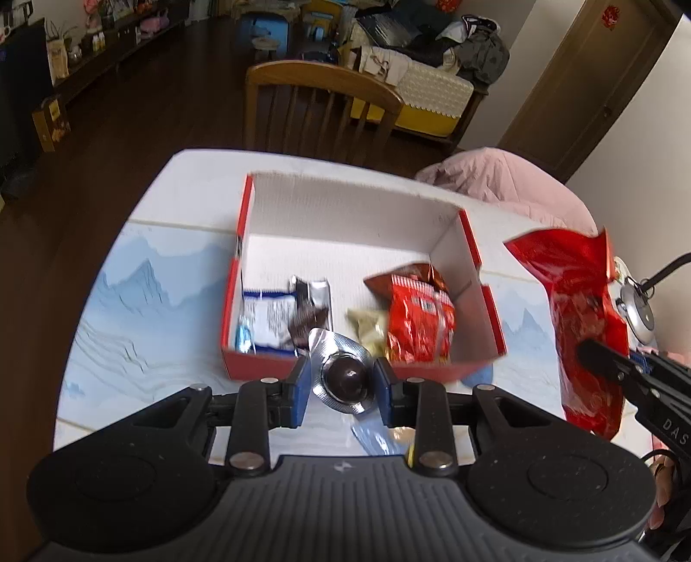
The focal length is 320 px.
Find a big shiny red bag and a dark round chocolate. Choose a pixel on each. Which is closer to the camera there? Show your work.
Big shiny red bag: pixel (574, 266), depth ≈ 17.7 cm
Dark round chocolate: pixel (346, 377), depth ≈ 15.0 cm
Compare the depths: 15.0 < 17.7
Closer: dark round chocolate
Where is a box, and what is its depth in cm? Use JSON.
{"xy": [344, 233], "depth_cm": 45.0}
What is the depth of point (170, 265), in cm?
38.4
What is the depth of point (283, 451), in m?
0.309
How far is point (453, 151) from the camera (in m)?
2.078
